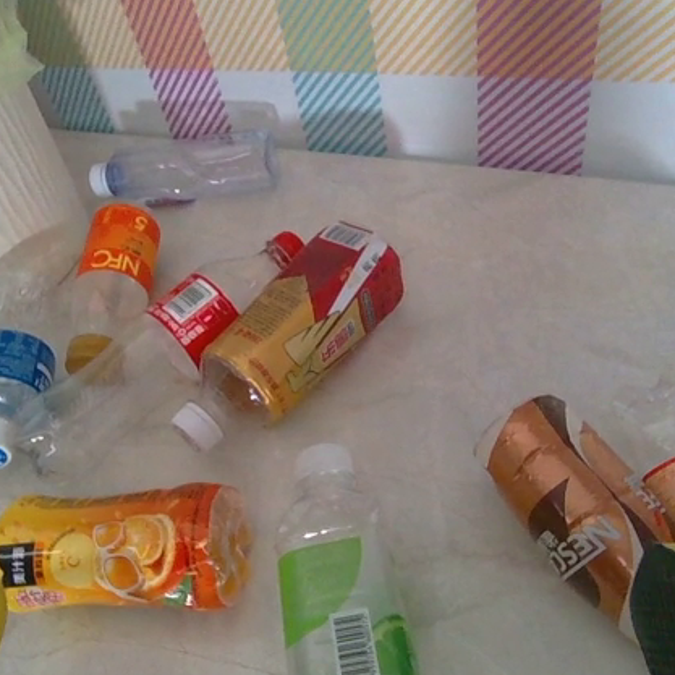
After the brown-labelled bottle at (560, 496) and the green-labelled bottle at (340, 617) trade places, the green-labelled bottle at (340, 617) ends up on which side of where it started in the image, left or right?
right

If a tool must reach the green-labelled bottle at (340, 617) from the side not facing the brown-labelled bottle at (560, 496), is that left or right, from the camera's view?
left

